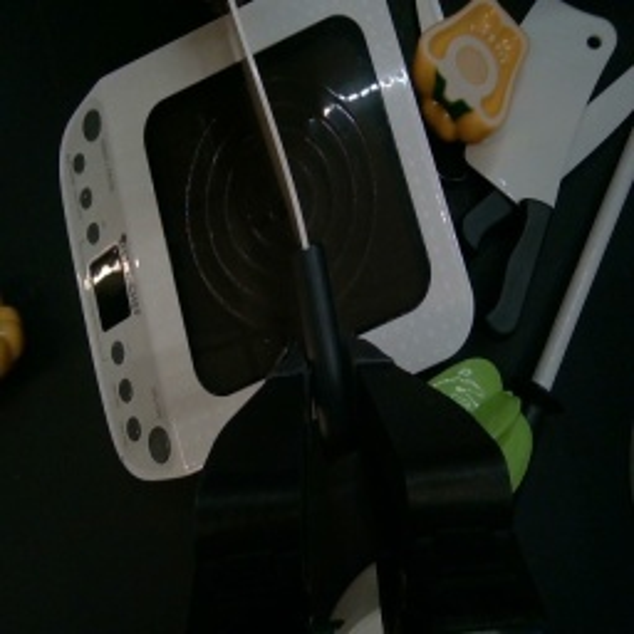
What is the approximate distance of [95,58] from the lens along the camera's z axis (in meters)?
0.21

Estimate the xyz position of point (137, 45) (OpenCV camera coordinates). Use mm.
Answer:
(-97, -111, 209)

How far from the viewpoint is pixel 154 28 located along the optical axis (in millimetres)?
208

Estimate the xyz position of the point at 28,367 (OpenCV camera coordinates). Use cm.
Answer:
(-15.0, 1.9, 20.1)

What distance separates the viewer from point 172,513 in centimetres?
19.0

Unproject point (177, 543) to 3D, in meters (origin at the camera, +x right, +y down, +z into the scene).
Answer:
(-0.068, 0.083, 0.189)

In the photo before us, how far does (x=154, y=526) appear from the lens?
0.19 m

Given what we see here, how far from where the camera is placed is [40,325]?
20.2 centimetres

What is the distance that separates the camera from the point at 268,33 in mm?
187

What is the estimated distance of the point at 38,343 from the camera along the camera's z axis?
20.1cm

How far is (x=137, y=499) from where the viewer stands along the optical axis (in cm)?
19.1

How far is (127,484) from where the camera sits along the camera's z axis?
0.631 ft
